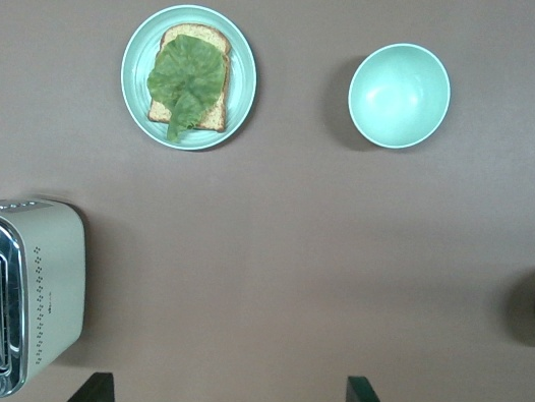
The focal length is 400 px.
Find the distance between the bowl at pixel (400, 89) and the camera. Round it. 0.56 metres.
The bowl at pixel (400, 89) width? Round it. 0.13 metres.
